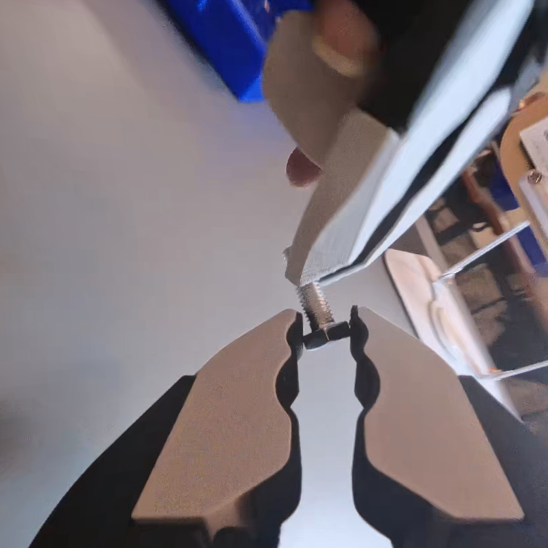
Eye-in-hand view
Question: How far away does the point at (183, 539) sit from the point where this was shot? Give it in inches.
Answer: About 2.2 in.

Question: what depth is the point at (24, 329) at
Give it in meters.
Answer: About 0.153 m.

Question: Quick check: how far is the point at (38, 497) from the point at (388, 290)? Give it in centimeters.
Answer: About 33.0 cm.

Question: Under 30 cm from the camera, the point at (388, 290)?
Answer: No.

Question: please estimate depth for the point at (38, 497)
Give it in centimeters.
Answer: About 12.5 cm.

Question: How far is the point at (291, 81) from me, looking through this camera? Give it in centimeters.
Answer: About 11.5 cm.

